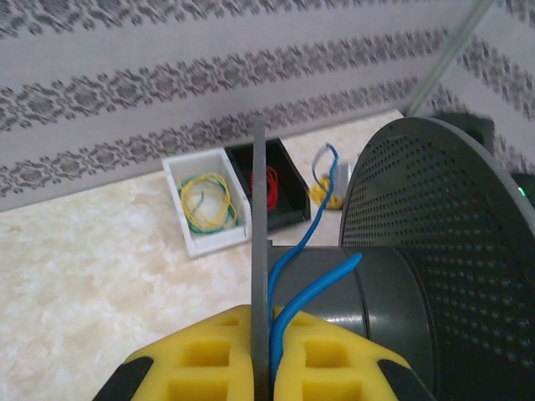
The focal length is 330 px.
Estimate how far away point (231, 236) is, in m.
0.584
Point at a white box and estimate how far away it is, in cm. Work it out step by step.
Pixel: (192, 164)
Endpoints: (196, 153), (224, 247)
Span in the image = sqrt((224 - 196)**2 + (247 - 153)**2) = 98 px
True span ~ 18.7 cm
Distance = focal length * true span / span in the image = 330 * 18.7 / 98 = 63.0 cm
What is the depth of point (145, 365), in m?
0.062
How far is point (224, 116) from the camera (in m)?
0.654
